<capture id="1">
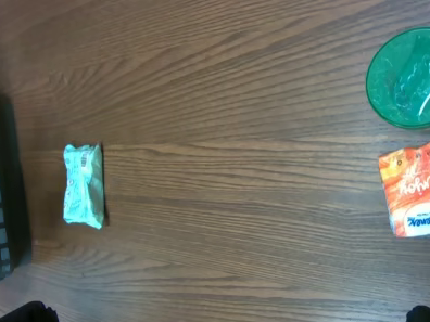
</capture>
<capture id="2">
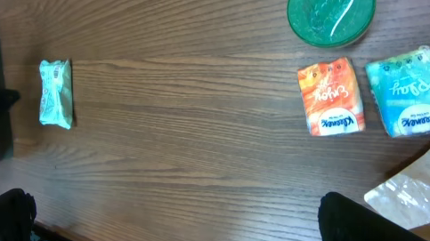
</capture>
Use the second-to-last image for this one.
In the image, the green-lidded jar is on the right.
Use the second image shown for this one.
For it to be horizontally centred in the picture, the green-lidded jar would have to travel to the left.
